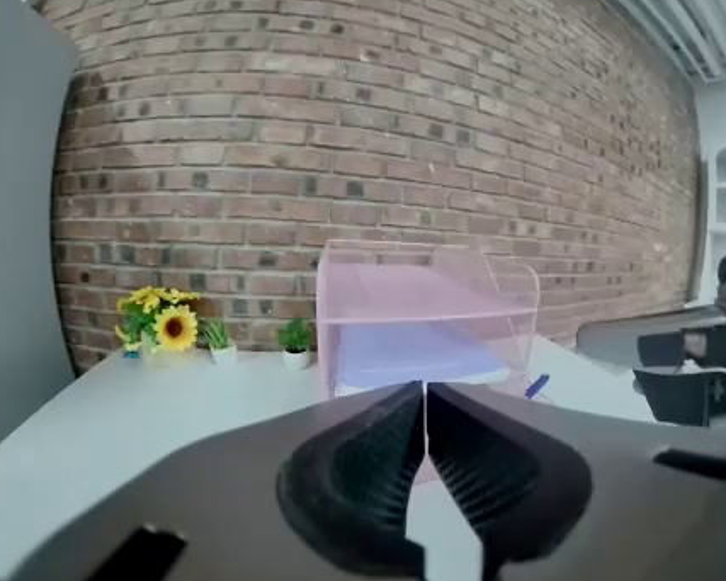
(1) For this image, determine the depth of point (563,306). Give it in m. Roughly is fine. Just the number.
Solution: 0.76
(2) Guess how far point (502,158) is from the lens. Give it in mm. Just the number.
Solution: 592
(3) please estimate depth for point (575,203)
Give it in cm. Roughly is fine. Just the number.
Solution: 66
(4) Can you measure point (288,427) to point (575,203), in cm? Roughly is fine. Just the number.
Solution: 101
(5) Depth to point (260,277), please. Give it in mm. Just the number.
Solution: 599
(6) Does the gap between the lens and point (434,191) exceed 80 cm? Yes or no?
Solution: No
